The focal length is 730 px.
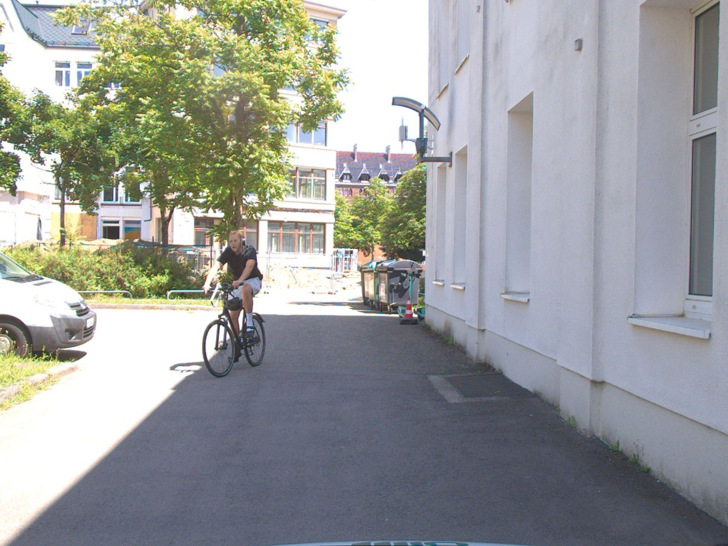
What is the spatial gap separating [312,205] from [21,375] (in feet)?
167

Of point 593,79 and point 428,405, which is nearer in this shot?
point 593,79

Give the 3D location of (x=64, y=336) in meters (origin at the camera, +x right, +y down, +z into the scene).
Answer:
(-4.17, 0.84, 10.29)

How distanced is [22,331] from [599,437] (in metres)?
7.85

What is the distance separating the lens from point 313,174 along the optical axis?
2337 inches

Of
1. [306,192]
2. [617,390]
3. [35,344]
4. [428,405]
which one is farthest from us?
[306,192]

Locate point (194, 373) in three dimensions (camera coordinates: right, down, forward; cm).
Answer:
(-223, 127, 975)

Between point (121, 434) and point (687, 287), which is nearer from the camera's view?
point (687, 287)

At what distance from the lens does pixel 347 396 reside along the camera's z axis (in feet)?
26.9

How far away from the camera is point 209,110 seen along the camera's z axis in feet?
90.5

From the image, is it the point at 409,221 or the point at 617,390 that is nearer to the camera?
the point at 617,390

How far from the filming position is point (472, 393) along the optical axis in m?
8.28

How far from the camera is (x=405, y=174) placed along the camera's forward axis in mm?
73244

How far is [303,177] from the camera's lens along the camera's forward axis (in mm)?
58793

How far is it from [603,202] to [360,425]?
2922 mm

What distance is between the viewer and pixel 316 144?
196ft

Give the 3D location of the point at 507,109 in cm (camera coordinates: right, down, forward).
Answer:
(187, -203, 956)

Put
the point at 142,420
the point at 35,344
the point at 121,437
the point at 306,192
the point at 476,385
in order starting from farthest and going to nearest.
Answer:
1. the point at 306,192
2. the point at 35,344
3. the point at 476,385
4. the point at 142,420
5. the point at 121,437

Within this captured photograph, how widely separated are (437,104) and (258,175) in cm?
1147

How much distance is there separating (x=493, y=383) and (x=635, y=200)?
3.72m

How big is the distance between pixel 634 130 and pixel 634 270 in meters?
1.04

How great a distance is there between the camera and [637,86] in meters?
5.57

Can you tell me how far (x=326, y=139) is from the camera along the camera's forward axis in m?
59.8
